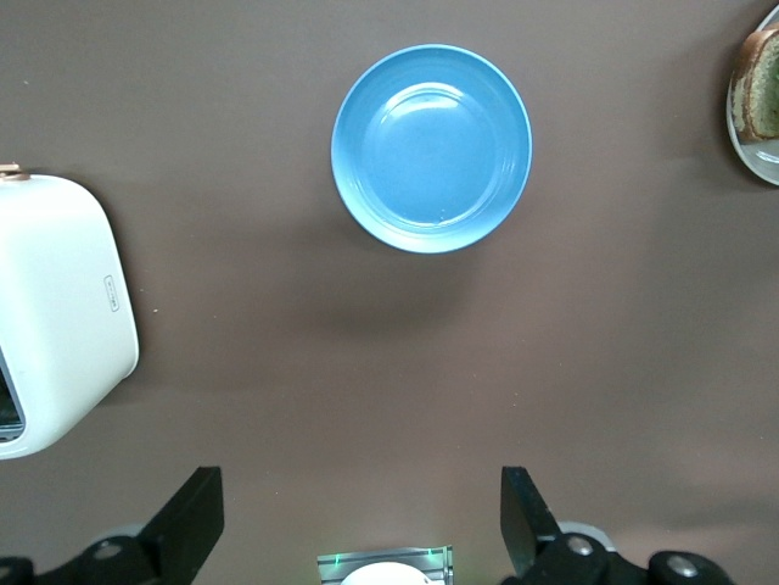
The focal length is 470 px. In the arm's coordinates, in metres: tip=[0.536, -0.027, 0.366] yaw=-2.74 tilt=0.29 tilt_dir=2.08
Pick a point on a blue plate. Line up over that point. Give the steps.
Blue plate: at (433, 145)
Going straight down, the gripper lands at: (371, 232)
Offset right in the picture ≈ 0.066 m
Offset up in the picture ≈ 0.084 m
Picture right, in the arm's axes = (cos(yaw), sin(yaw)) = (cos(-2.74), sin(-2.74)) = (-0.920, -0.391)
Picture up, in the arm's axes = (-sin(yaw), cos(yaw)) = (0.391, -0.920)
Move = offset right × picture right + offset up × picture up = 0.066 × (-0.920, -0.391) + 0.084 × (0.391, -0.920) = (-0.028, -0.103) m
Target = tip + move = (0.536, -0.027) + (-0.028, -0.103) = (0.508, -0.130) m
Distance to move = √((-0.028)² + (-0.103)²) = 0.107 m
Lined up to begin with (within 0.02 m)? 0.107 ≥ 0.02, so no
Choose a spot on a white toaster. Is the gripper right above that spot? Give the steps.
White toaster: at (68, 338)
Going straight down, the gripper lands at: (371, 232)
Offset right in the picture ≈ -0.266 m
Offset up in the picture ≈ -0.062 m
Picture right, in the arm's axes = (cos(yaw), sin(yaw)) = (cos(-2.74), sin(-2.74)) = (-0.920, -0.391)
Picture up, in the arm's axes = (-sin(yaw), cos(yaw)) = (0.391, -0.920)
Move = offset right × picture right + offset up × picture up = -0.266 × (-0.920, -0.391) + (-0.062) × (0.391, -0.920) = (0.220, 0.161) m
Target = tip + move = (0.536, -0.027) + (0.220, 0.161) = (0.756, 0.134) m
Distance to move = √(0.220² + 0.161²) = 0.273 m
Lined up (within 0.02 m)? 0.273 ≥ 0.02, so no
